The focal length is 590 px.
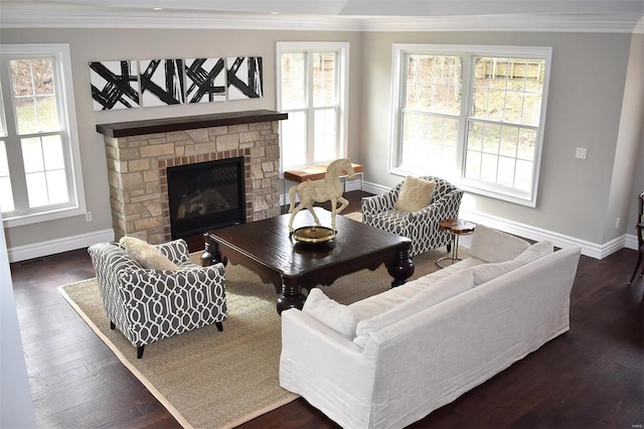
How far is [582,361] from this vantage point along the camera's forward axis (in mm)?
4648

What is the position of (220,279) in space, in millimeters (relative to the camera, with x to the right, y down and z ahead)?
(-834, 535, 4836)

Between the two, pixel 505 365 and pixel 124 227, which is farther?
pixel 124 227

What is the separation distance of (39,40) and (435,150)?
5.27 metres

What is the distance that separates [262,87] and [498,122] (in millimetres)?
3196

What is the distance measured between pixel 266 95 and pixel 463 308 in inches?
203

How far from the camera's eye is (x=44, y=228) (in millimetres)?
6789

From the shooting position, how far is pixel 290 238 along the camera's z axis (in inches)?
224

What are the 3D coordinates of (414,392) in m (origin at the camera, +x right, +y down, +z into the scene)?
(0.59, 1.14, 3.76)

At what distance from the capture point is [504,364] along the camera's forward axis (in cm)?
445

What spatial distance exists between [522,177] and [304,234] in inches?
132

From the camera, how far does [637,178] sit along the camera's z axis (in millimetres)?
6984

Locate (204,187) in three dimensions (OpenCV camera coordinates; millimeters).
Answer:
(-1522, -346, 7617)

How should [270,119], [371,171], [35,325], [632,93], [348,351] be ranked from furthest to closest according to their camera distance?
[371,171]
[270,119]
[632,93]
[35,325]
[348,351]

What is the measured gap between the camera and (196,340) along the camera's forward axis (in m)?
4.89

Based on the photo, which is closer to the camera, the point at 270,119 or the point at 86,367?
the point at 86,367

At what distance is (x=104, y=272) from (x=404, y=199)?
3612 millimetres

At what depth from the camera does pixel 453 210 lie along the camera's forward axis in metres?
6.90

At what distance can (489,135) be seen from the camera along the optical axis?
25.4 feet

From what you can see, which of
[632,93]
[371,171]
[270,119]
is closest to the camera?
[632,93]

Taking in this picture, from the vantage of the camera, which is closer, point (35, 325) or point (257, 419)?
point (257, 419)

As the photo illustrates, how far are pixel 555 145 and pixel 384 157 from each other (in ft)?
9.40

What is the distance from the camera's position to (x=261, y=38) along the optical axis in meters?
7.91
